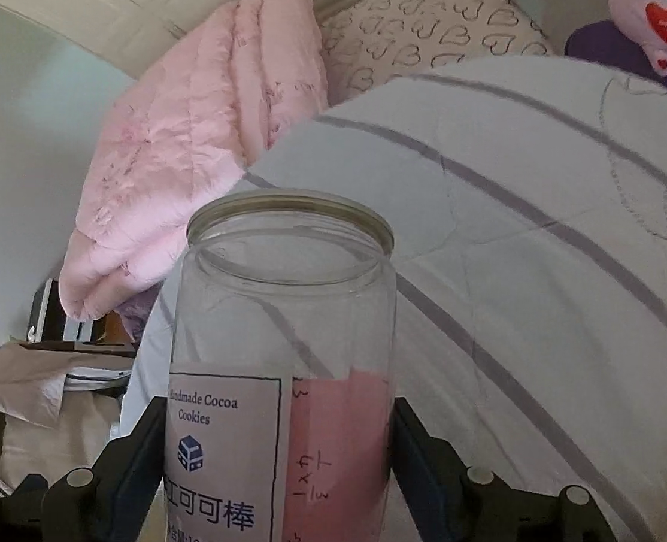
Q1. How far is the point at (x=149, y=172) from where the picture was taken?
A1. 30.0 inches

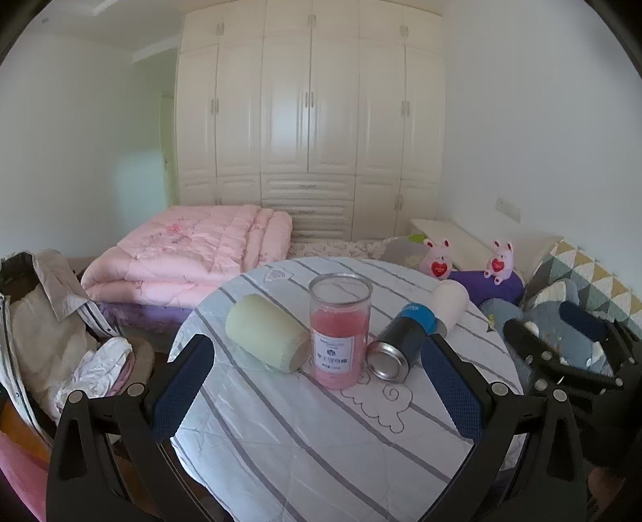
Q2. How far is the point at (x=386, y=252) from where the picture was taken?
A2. 56.3 inches

